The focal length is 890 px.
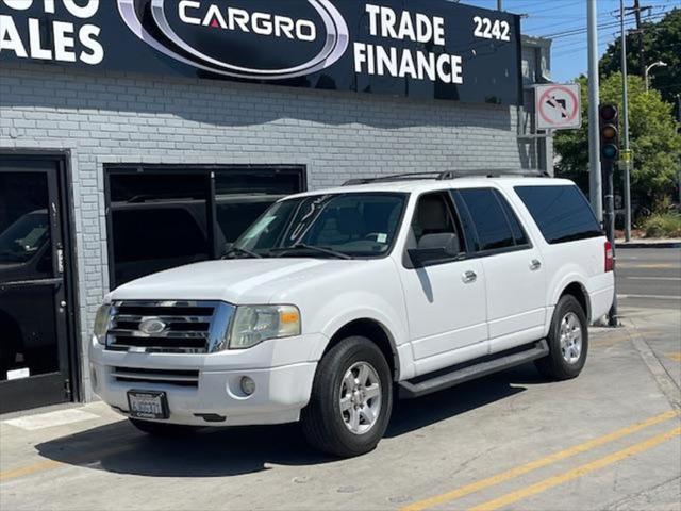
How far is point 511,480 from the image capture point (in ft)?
19.2

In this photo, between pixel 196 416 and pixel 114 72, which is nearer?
pixel 196 416

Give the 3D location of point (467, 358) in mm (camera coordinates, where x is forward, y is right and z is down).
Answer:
(7551, 1075, 868)

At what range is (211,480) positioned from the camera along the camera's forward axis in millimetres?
6152

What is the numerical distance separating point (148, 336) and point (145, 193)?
3.68m

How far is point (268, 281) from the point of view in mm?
6258

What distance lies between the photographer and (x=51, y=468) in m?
6.69

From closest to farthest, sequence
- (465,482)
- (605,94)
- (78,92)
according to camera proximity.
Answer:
1. (465,482)
2. (78,92)
3. (605,94)

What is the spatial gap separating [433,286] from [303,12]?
5.10 meters

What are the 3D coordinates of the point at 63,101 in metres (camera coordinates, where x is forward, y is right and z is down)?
(8.88, -2.76, -1.53)

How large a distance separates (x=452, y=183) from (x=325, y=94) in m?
3.92

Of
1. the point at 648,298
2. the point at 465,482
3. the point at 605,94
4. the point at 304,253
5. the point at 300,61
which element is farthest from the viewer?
the point at 605,94

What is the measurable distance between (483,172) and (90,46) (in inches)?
162

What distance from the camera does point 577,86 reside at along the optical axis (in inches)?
558

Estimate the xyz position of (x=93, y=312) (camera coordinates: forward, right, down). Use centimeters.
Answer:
(909, -252, 58)

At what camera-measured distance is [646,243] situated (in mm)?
33688

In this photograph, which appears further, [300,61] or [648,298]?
[648,298]

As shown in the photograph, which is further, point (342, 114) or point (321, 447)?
point (342, 114)

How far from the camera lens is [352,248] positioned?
23.3 feet

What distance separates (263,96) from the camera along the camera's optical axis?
423 inches

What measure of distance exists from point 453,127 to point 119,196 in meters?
5.88

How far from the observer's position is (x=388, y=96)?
40.5ft

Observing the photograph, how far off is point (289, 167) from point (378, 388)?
196 inches
